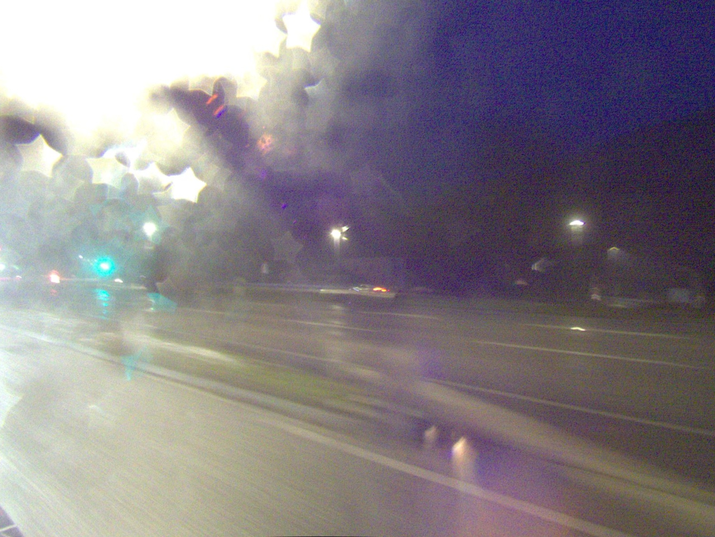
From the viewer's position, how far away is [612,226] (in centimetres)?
1938

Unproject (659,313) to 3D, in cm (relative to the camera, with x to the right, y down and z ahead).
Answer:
(909, 133, 1421)

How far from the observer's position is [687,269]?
70.6 metres

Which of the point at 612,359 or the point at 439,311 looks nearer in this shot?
the point at 612,359

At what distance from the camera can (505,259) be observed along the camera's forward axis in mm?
23533

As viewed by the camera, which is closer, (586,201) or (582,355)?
(582,355)

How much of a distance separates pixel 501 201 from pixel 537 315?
615 centimetres

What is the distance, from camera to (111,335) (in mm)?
9274

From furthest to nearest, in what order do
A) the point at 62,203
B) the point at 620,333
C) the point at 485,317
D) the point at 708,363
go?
the point at 485,317
the point at 620,333
the point at 708,363
the point at 62,203

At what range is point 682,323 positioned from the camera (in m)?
12.6

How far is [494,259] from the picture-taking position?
21.4 meters

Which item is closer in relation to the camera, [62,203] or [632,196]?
[62,203]

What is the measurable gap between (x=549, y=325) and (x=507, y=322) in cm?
106

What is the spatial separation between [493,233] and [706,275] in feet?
216

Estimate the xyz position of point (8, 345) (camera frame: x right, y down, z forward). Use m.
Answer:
(-7.16, 1.54, 8.65)

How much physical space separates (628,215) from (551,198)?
3.86 meters

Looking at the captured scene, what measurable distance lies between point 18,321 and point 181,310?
5872 millimetres

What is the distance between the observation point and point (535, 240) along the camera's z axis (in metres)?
21.9

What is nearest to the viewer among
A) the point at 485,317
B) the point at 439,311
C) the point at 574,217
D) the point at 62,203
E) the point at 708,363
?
the point at 62,203

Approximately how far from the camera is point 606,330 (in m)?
10.8

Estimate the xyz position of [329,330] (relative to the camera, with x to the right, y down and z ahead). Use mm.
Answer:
(-723, 1511, 11241)

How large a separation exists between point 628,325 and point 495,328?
3.57 meters

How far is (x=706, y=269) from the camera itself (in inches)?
2732
